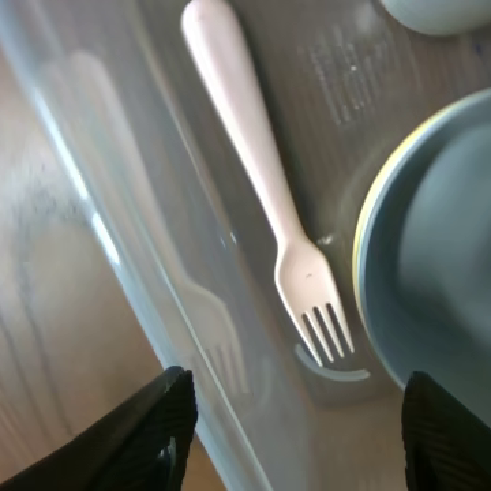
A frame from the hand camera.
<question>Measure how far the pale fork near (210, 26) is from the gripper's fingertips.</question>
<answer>Roughly 15.3 centimeters</answer>
